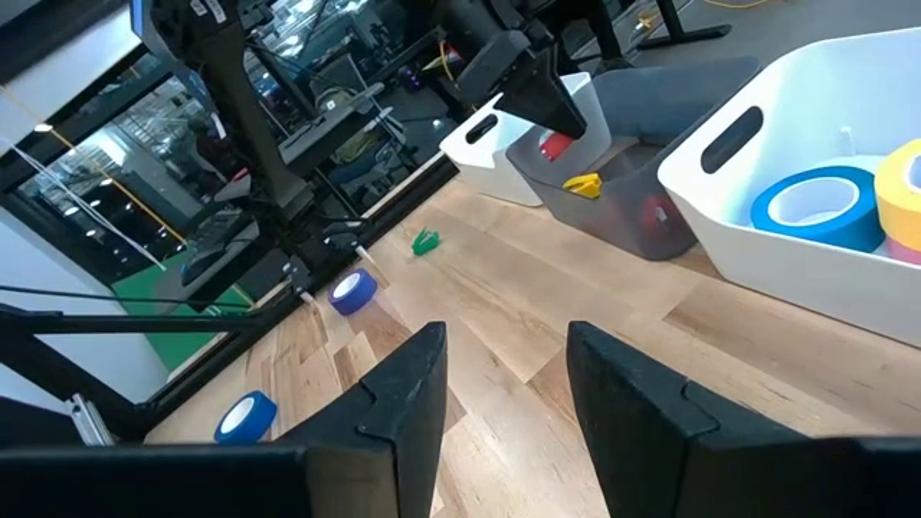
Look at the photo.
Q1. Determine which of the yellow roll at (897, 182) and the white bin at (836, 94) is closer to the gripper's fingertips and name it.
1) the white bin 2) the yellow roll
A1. 2)

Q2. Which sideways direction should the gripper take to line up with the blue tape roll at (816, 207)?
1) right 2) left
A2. 1)

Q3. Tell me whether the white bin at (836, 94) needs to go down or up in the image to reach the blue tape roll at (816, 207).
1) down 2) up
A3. 1)

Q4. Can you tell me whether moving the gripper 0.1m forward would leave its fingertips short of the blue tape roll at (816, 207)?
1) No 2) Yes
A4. 2)

